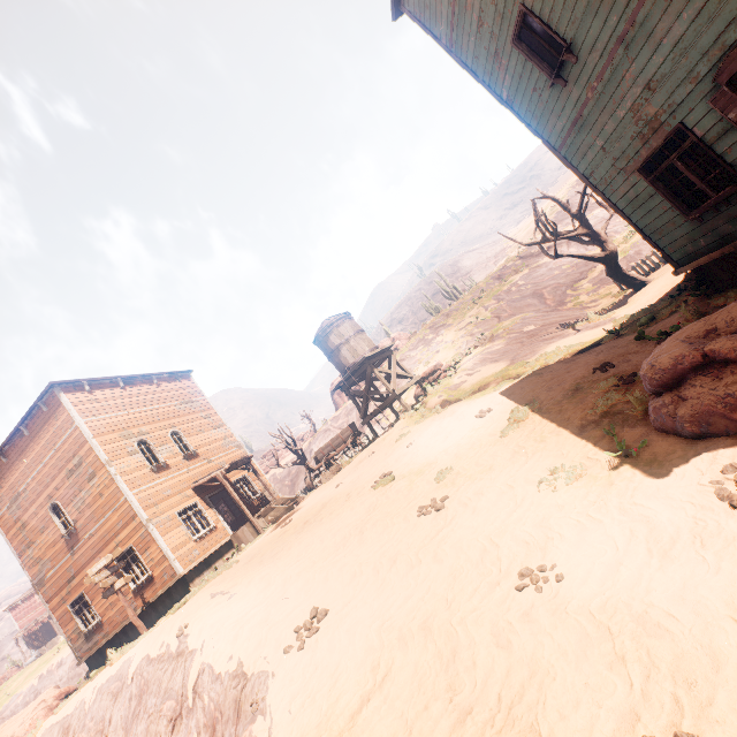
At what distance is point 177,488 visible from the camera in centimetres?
1769

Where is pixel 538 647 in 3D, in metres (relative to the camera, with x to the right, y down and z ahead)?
(1.59, 2.61, 3.45)

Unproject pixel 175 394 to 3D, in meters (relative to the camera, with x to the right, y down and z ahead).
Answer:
(-11.51, 1.55, 21.98)

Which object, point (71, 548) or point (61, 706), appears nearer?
point (61, 706)

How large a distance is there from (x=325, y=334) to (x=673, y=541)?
16833 millimetres

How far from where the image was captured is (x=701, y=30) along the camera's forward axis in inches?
208

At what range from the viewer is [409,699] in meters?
3.86

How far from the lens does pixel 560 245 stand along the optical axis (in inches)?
1259

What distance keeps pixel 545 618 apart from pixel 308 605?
15.6 ft

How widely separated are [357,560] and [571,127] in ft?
34.4

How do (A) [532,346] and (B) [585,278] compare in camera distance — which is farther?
(B) [585,278]

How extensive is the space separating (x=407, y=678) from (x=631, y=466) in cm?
383

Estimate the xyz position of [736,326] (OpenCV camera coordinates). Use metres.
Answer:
(4.61, -0.53, 4.62)

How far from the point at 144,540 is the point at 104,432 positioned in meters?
5.23

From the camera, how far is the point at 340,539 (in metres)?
8.91

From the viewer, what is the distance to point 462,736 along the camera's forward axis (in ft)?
10.4

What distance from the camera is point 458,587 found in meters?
4.86

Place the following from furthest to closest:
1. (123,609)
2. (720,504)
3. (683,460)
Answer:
(123,609), (683,460), (720,504)

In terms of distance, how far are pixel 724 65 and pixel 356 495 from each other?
11.9 metres

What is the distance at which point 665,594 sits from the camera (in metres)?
3.14

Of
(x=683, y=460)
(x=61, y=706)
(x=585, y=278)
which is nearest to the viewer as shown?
(x=683, y=460)

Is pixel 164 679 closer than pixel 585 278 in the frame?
Yes

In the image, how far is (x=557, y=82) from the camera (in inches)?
303
